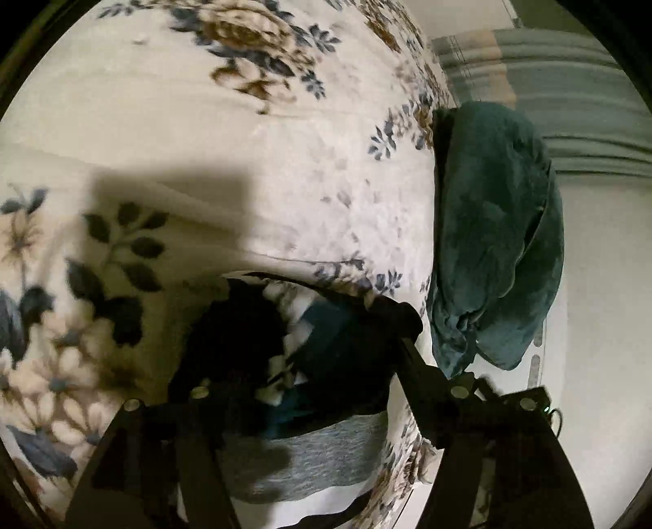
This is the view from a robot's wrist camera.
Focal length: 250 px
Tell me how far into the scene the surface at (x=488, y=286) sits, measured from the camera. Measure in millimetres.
Depth: 468 millimetres.
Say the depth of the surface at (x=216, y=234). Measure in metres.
It's about 0.105 metres away.
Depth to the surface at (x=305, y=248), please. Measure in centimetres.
About 14.8 centimetres.
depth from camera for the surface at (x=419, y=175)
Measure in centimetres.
The camera is 30.5 centimetres from the surface at (x=419, y=175).
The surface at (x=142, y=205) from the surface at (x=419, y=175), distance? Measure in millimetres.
Looks like 321 millimetres.
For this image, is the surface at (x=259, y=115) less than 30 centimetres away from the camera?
Yes.
